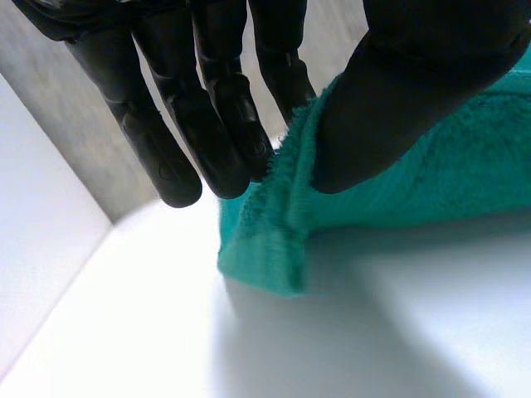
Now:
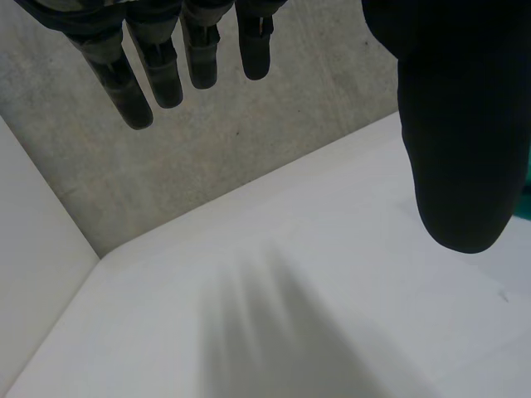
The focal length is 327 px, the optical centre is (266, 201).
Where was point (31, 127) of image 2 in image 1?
[37, 91]
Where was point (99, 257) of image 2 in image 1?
[112, 221]
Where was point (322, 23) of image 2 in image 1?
out of view
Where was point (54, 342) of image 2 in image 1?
[70, 299]
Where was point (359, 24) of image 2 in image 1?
out of view
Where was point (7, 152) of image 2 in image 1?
[14, 117]
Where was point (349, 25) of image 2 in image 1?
out of view
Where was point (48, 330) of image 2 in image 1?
[64, 289]
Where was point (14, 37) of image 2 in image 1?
out of view
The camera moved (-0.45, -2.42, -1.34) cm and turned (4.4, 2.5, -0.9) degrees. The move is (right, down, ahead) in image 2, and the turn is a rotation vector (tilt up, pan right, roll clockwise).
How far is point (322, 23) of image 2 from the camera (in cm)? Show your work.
In image 1: out of view, so can't triangulate
Depth by eye: about 61.9 cm
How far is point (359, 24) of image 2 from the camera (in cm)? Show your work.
In image 1: out of view, so can't triangulate
Depth by eye: about 63.3 cm
